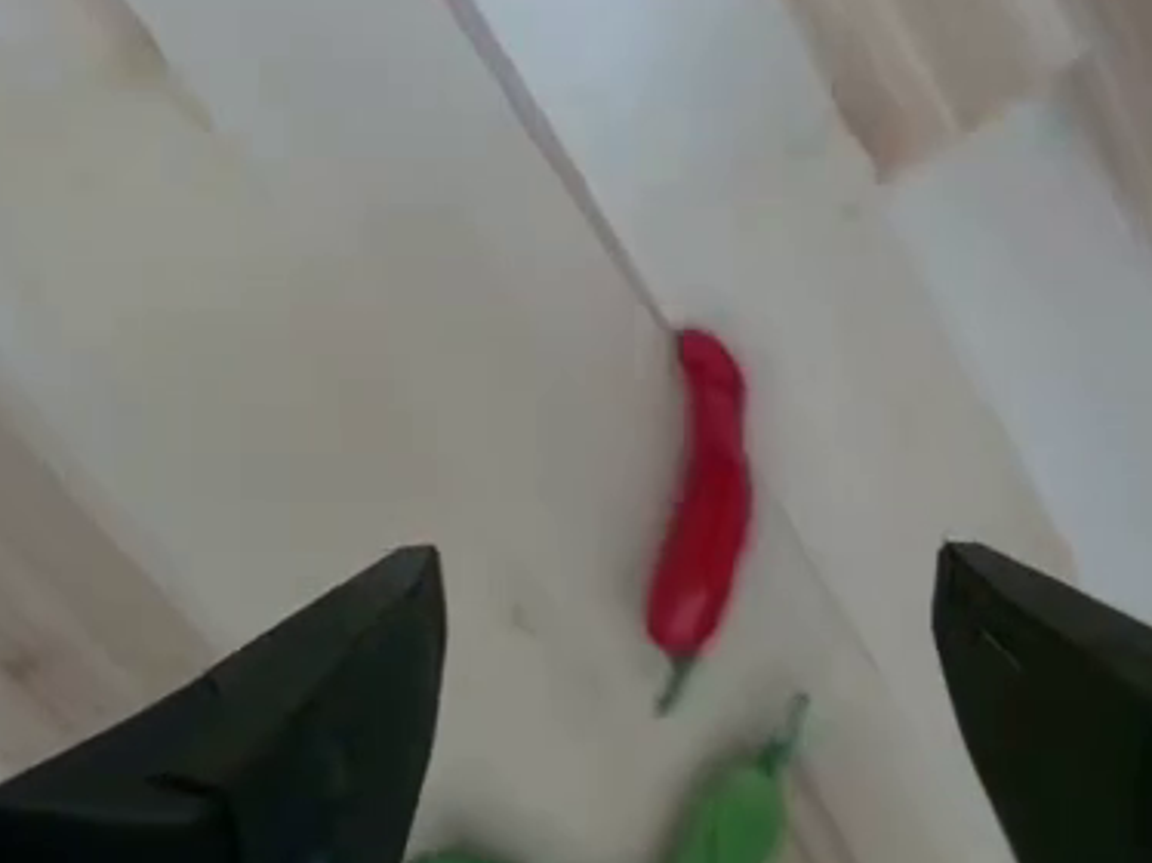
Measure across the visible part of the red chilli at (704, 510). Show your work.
Real size ~ 5.5 cm
Endpoints: (686, 665), (724, 346)
Apparent size = sqrt((724 - 686)**2 + (665 - 346)**2) = 321 px
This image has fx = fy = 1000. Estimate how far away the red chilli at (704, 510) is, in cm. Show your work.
Depth = focal length * real size / apparent size = 1000 * 5.5 / 321 = 17.1 cm
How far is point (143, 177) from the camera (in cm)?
14.9
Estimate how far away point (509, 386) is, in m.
0.17
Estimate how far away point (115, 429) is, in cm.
15.6
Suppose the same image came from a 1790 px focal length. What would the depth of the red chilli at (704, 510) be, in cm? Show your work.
Depth = focal length * real size / apparent size = 1790 * 5.5 / 321 = 30.7 cm
